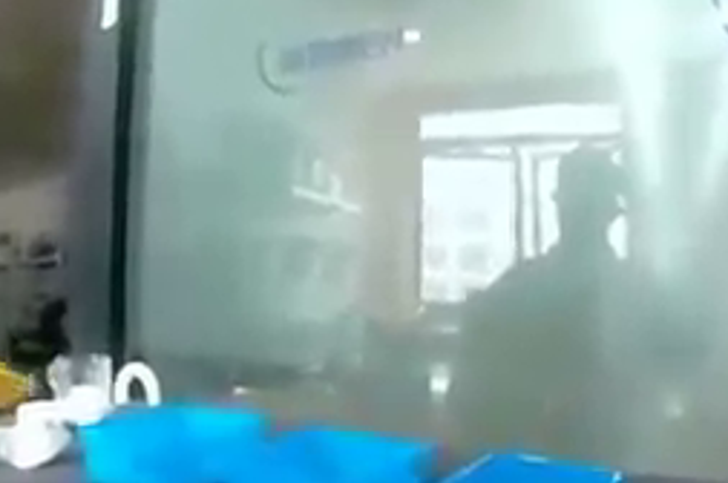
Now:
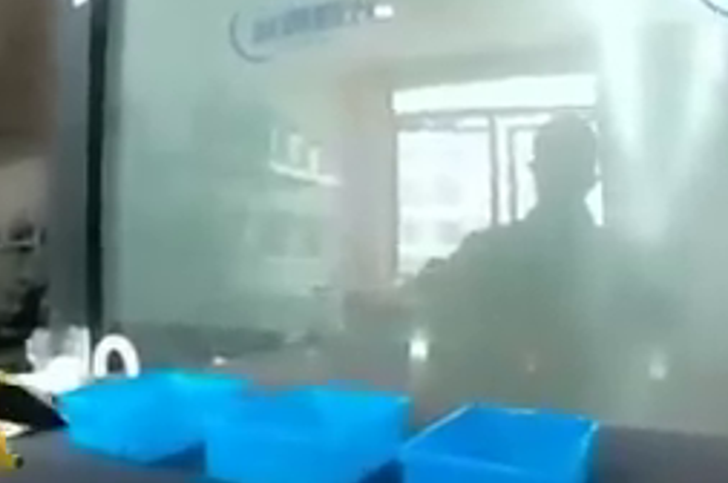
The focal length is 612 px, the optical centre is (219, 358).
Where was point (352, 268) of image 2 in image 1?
[374, 296]
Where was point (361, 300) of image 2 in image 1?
[382, 329]
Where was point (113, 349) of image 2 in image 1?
[135, 376]
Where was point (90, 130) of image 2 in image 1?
[115, 154]
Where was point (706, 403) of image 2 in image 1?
[725, 445]
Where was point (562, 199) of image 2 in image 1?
[584, 235]
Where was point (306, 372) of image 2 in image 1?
[325, 410]
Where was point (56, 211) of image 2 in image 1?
[78, 232]
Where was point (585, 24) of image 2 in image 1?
[611, 56]
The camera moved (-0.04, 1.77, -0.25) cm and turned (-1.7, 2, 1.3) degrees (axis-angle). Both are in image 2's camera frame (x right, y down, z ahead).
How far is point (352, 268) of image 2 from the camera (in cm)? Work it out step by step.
Match in image 1: (374, 296)
Lens distortion: small
With the camera's turn undone = (374, 296) rotated by (1.7, -2, -1.3) degrees = (350, 275)
Parallax in y = 275 - 268 = 7 px, too small to triangulate
Depth ≈ 77.3 cm
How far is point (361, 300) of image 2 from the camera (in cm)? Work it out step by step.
Match in image 1: (382, 329)
Lens distortion: small
With the camera's turn undone = (382, 329) rotated by (1.7, -2, -1.3) degrees = (359, 308)
Parallax in y = 308 - 300 = 8 px, too small to triangulate
Depth ≈ 77.3 cm
